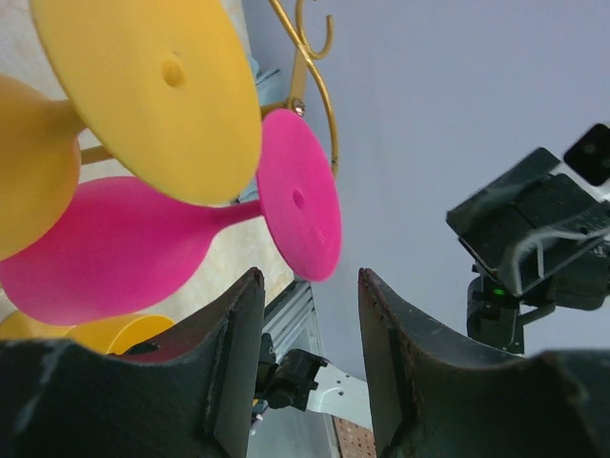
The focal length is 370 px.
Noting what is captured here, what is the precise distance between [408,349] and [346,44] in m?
0.744

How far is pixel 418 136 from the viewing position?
27.84 inches

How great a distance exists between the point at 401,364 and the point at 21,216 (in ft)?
0.425

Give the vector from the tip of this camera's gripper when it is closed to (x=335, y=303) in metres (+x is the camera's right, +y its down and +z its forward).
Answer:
(0.060, 0.160, 0.752)

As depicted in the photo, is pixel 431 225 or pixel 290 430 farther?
pixel 290 430

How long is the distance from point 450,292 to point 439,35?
492 millimetres

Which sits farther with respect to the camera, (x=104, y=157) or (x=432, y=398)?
(x=104, y=157)

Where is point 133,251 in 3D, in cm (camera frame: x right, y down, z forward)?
(-8.2, 1.0, 17.3)

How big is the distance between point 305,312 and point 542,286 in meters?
0.614

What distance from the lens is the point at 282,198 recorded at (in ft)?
0.477

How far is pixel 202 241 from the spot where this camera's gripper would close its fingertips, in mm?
66

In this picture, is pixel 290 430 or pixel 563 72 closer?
pixel 563 72

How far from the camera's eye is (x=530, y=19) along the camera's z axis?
0.591m

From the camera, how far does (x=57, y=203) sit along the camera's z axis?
13.8 cm

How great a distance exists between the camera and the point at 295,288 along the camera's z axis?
2.920ft

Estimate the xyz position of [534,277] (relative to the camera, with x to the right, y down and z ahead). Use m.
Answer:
(0.172, 0.036, 0.283)

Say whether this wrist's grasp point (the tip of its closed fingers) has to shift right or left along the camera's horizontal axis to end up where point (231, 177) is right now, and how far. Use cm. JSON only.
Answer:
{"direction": "left", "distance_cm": 2.4}

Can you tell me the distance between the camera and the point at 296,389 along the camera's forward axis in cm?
58.2

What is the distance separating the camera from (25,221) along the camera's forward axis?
12.7 centimetres

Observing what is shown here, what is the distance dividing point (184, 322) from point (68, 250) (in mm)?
113

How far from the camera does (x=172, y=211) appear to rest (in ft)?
0.581

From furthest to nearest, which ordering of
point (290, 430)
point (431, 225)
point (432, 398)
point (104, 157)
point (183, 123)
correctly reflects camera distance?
point (290, 430) > point (431, 225) > point (104, 157) > point (183, 123) > point (432, 398)

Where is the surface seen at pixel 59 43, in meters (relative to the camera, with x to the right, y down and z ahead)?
(-0.045, -0.033, 0.066)

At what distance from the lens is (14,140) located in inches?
4.40

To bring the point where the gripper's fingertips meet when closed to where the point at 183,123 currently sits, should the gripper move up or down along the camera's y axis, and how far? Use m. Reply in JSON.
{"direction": "up", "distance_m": 0.047}

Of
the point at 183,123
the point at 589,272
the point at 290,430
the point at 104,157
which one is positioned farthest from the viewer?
the point at 290,430

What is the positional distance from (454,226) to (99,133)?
0.287 m
